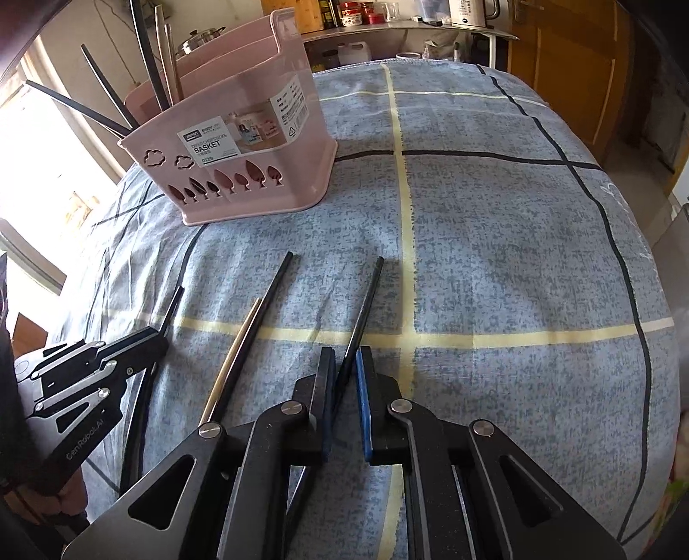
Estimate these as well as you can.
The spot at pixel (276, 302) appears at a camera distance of 152 millimeters.
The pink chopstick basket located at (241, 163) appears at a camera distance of 157 millimeters.
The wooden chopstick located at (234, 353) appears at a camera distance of 141 millimeters.
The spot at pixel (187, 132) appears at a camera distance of 128 millimeters.
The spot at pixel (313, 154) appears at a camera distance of 173 millimeters.
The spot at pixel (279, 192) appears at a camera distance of 179 millimeters.
